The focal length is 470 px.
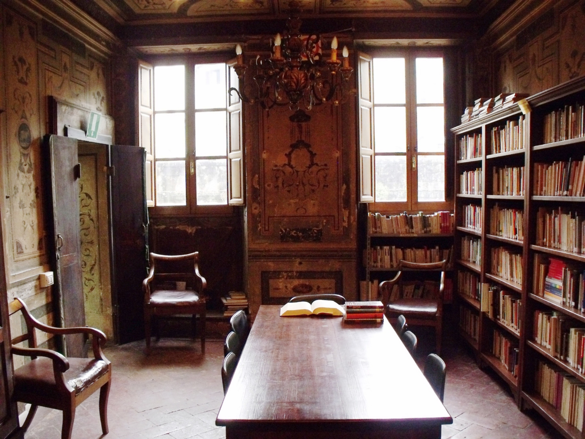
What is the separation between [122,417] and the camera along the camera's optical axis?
356cm

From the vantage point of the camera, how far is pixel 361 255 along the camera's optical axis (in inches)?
218

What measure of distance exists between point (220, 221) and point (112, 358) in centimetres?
202

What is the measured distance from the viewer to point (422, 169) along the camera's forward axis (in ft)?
18.6

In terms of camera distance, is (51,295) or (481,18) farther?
(481,18)

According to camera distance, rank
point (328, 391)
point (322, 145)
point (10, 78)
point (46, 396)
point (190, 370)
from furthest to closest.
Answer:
point (322, 145)
point (190, 370)
point (10, 78)
point (46, 396)
point (328, 391)

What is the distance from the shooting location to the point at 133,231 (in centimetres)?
536

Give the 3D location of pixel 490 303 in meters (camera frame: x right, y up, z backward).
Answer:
(1.82, -0.77, -4.30)

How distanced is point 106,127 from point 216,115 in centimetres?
131

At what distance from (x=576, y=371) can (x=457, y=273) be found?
237 cm

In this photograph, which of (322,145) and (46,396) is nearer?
(46,396)

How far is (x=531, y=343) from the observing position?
11.4 ft

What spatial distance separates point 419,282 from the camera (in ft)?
17.8

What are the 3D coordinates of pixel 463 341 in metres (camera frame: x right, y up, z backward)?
(1.87, -1.33, -5.11)

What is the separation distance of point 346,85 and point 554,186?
5.25 feet

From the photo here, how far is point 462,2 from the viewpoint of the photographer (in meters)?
5.07

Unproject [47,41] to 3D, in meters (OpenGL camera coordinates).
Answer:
(-2.21, 1.61, -4.22)

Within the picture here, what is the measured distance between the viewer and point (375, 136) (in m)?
5.69

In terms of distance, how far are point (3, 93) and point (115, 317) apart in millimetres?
2663

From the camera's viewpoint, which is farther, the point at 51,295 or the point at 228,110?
the point at 228,110

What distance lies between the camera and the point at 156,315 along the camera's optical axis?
525cm

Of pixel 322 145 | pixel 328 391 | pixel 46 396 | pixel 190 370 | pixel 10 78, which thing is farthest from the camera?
pixel 322 145

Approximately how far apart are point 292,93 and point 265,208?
2421 mm
